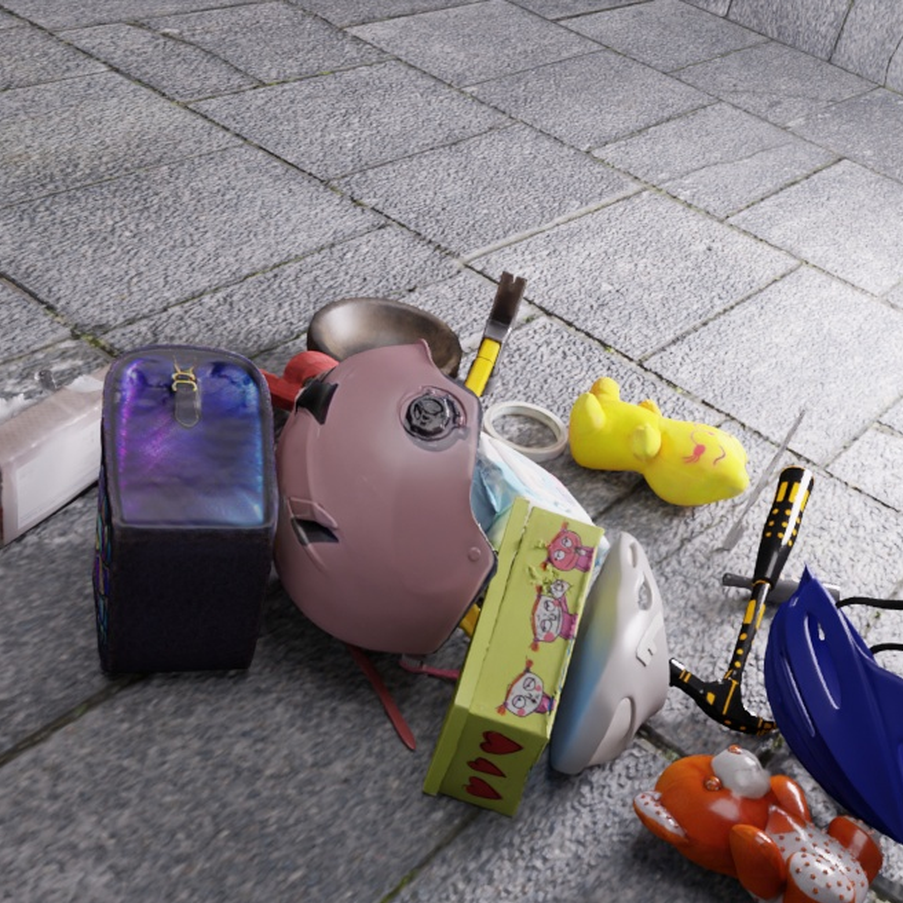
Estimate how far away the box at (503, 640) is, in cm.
98.0
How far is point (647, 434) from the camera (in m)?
1.262
